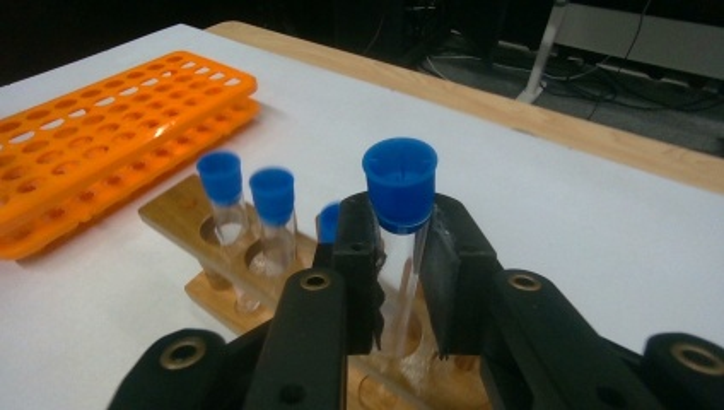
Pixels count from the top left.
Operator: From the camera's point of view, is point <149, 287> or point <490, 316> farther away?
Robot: point <149, 287>
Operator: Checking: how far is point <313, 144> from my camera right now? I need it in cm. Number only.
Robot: 36.4
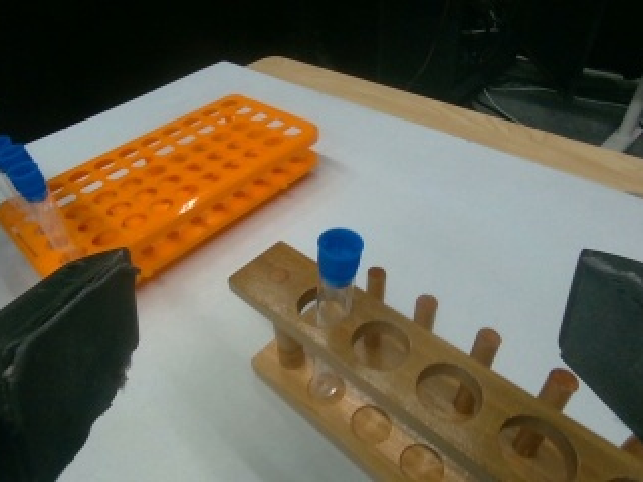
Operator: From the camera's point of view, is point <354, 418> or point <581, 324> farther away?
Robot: point <354, 418>
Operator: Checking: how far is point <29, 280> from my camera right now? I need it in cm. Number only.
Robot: 32.9
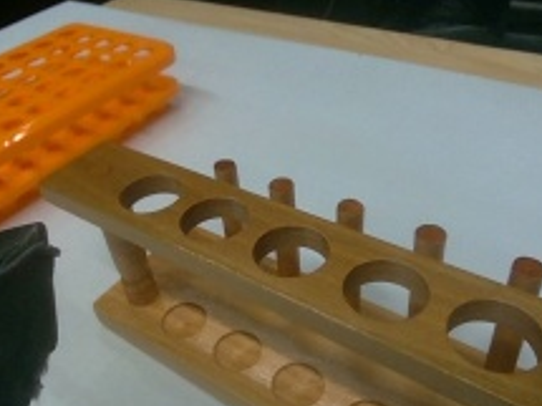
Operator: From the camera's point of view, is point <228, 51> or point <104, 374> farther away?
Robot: point <228, 51>
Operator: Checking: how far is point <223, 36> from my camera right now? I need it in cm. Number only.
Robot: 52.5
